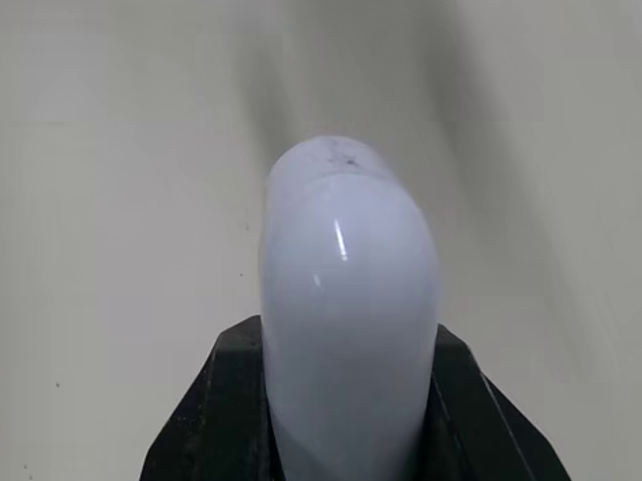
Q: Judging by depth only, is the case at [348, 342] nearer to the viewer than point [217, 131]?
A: yes
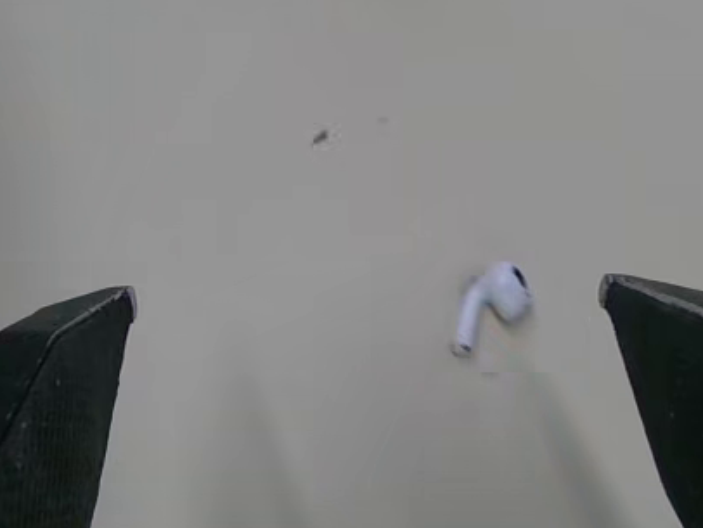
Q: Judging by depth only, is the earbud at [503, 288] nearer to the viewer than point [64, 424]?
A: no
